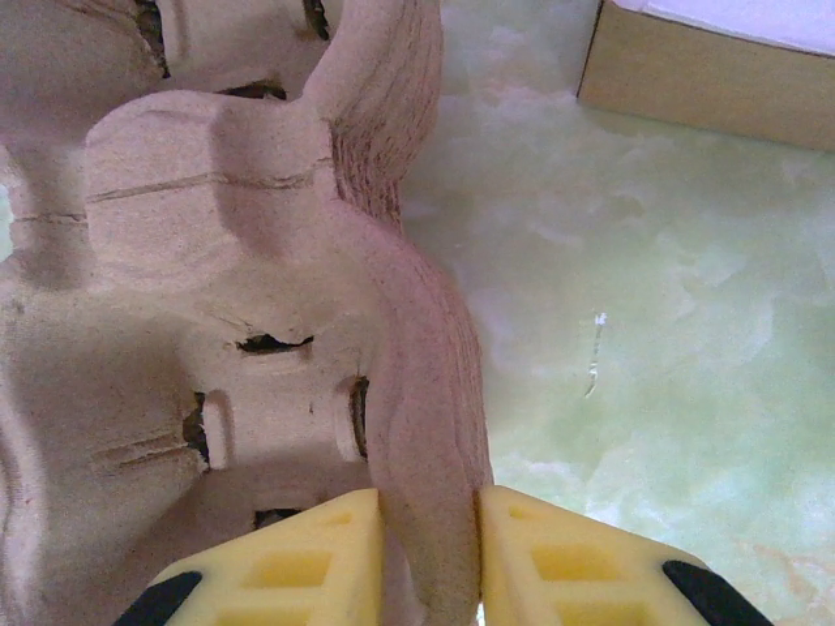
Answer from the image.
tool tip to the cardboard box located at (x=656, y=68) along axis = 2.8 inches
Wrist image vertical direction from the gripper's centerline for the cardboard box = up
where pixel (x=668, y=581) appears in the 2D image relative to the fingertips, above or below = below
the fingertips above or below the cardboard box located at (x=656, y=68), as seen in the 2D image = below
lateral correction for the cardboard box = right
